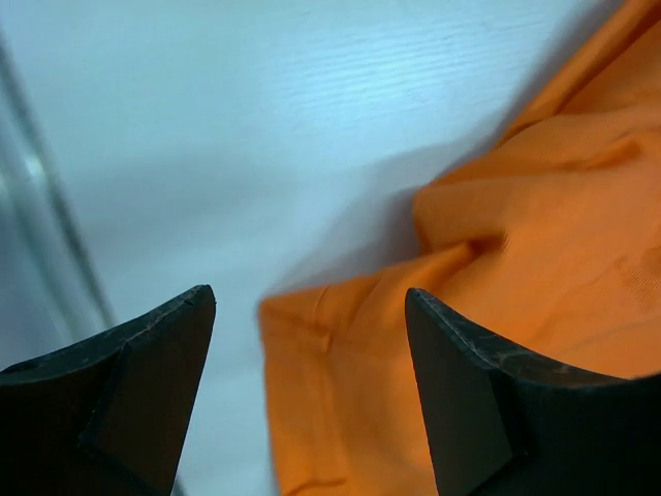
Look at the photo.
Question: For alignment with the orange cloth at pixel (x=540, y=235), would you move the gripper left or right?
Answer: Easy: right.

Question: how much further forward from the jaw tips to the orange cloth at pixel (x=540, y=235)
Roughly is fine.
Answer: Close to 6 centimetres.

